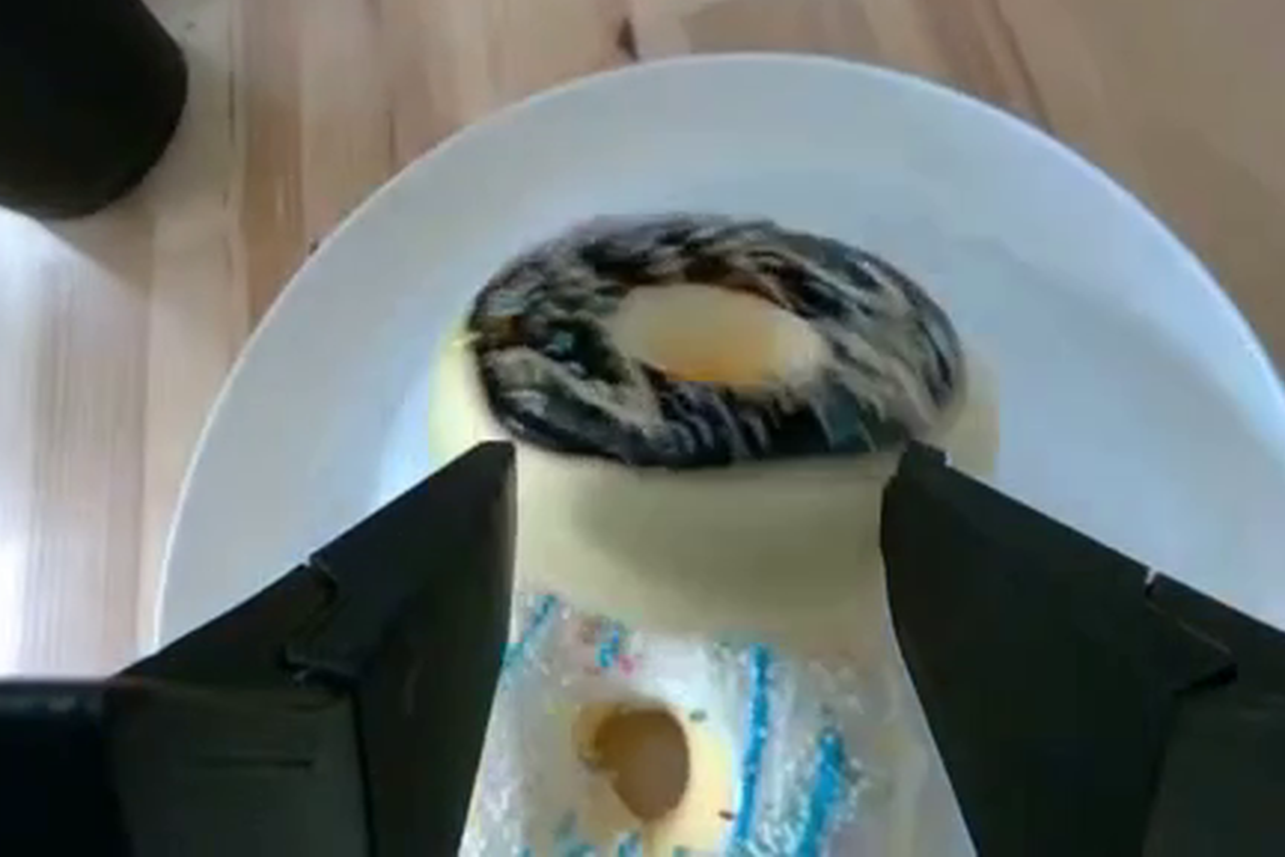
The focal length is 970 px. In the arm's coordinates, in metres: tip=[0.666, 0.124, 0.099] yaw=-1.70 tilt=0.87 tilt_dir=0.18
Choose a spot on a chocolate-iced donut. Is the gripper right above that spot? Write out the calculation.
Chocolate-iced donut: at (706, 346)
Where the gripper would land: (715, 499)
Offset right in the image ≈ -0.001 m
Offset up in the image ≈ 0.020 m
Image right, in the arm's axes = (cos(yaw), sin(yaw)) = (cos(-1.70), sin(-1.70)) = (-0.129, -0.992)
Image up, in the arm's axes = (-sin(yaw), cos(yaw)) = (0.992, -0.129)
Move = offset right * image right + offset up * image up = -0.001 * (-0.129, -0.992) + 0.020 * (0.992, -0.129) = (0.020, -0.002) m
Goal = tip + move = (0.666, 0.124) + (0.020, -0.002) = (0.686, 0.122) m
Length of the move = sqrt(0.020^2 + (-0.002)^2) = 0.02010 m
Lined up (within 0.02 m)? 0.02010 >= 0.02, so no
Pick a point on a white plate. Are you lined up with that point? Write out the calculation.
White plate: at (1155, 382)
Where the gripper would land: (715, 499)
Offset right in the image ≈ 0.059 m
Offset up in the image ≈ 0.030 m
Image right, in the arm's axes = (cos(yaw), sin(yaw)) = (cos(-1.70), sin(-1.70)) = (-0.129, -0.992)
Image up, in the arm's axes = (-sin(yaw), cos(yaw)) = (0.992, -0.129)
Move = offset right * image right + offset up * image up = 0.059 * (-0.129, -0.992) + 0.030 * (0.992, -0.129) = (0.022, -0.062) m
Goal = tip + move = (0.666, 0.124) + (0.022, -0.062) = (0.688, 0.062) m
Length of the move = sqrt(0.022^2 + (-0.062)^2) = 0.066 m
Lined up (within 0.02 m)? 0.066 >= 0.02, so no
